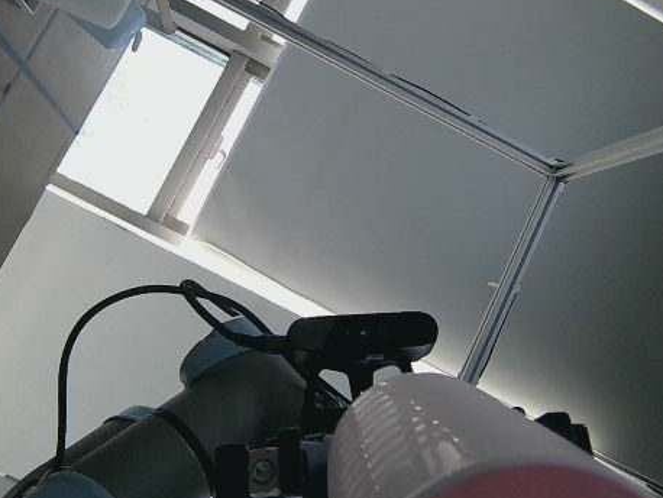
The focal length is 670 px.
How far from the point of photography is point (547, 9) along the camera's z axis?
282.3 cm

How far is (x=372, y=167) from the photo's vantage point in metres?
2.67

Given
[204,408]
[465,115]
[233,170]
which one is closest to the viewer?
[204,408]

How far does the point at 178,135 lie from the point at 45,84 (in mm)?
1778

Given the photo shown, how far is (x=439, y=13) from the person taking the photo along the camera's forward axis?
275.9 cm

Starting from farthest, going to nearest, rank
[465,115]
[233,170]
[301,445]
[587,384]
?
[587,384]
[233,170]
[465,115]
[301,445]

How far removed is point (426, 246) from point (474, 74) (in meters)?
0.74

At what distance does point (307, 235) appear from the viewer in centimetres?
261.9

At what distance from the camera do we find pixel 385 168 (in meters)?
2.67

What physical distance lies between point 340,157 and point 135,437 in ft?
7.45

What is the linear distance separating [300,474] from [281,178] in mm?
2378

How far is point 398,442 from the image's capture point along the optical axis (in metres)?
0.18

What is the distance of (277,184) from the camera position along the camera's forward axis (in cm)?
261.1

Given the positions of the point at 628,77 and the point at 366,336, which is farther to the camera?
the point at 628,77

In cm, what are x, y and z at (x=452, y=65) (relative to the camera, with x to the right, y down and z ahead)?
(49.4, -75.1, 276.6)

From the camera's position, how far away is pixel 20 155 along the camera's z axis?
3.434ft

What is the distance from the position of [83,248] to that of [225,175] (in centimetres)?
59.4

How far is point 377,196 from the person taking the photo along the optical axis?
8.742 ft

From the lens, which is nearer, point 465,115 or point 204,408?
point 204,408

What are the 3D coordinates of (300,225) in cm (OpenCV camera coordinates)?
(-12.2, -9.4, 261.7)

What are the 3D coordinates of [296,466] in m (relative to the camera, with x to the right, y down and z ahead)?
(-0.014, 0.087, 0.272)

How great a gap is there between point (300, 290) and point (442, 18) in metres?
1.26
